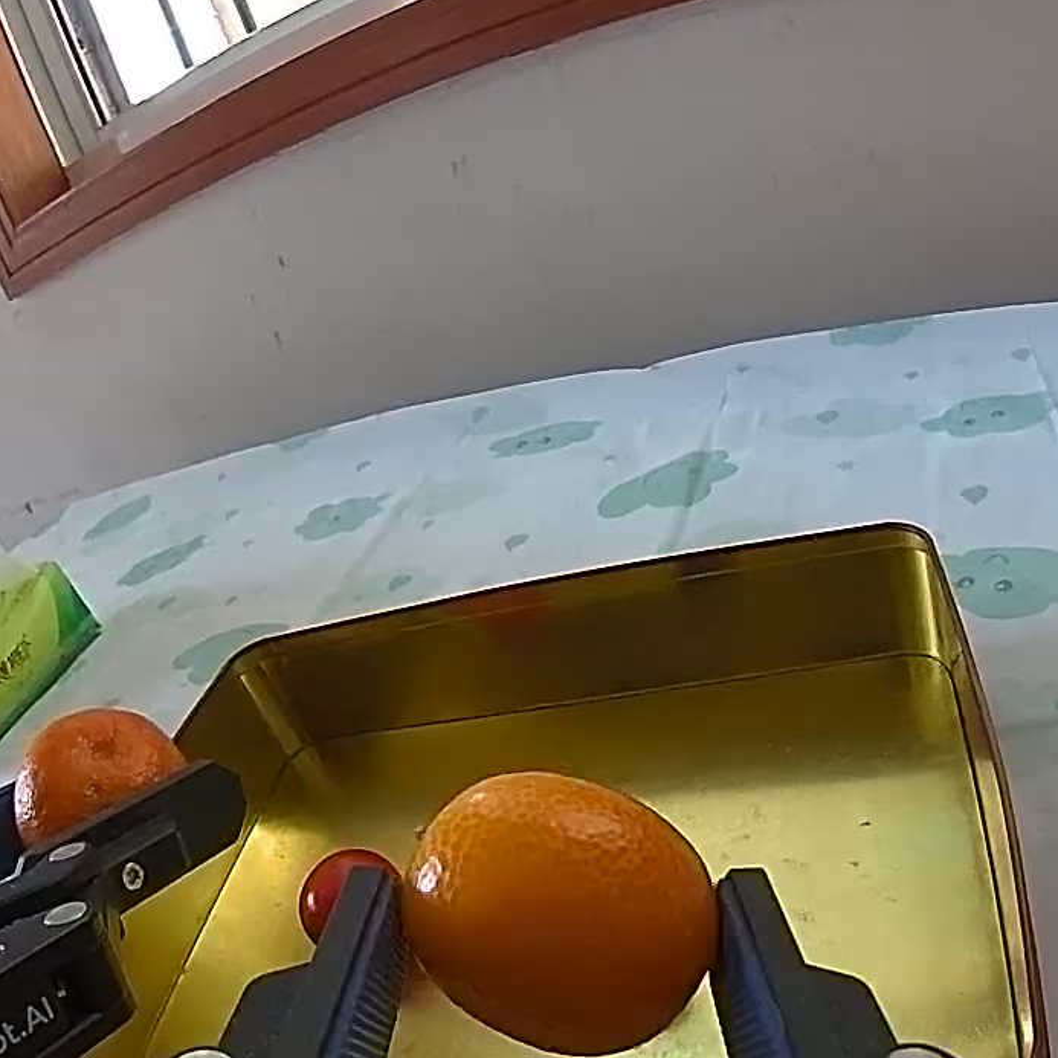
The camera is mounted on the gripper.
Which of the two gets the smaller horizontal pixel coordinate, the orange located at [556, 909] or the green tissue pack?
(A) the orange
(B) the green tissue pack
=> B
If you listed the objects in the order a Hebrew reader scans a line, which comes first, the orange located at [556, 909] or the green tissue pack?
(A) the green tissue pack
(B) the orange
=> B
If this image loads line by line from the bottom up, which of the green tissue pack or the orange located at [556, 909] appears on screen first?
(A) the green tissue pack
(B) the orange
=> B
Which of the green tissue pack or the orange located at [556, 909] would need the larger backdrop to be photographed in full?
(A) the orange
(B) the green tissue pack
=> B
Would a stick that only spans the distance from the camera to the green tissue pack be long enough to touch the orange located at [556, 909] from the camera?
(A) yes
(B) no
=> A
At a constant speed, which of the green tissue pack or the orange located at [556, 909] would the camera reach later if heading straight for it?
(A) the orange
(B) the green tissue pack
=> B
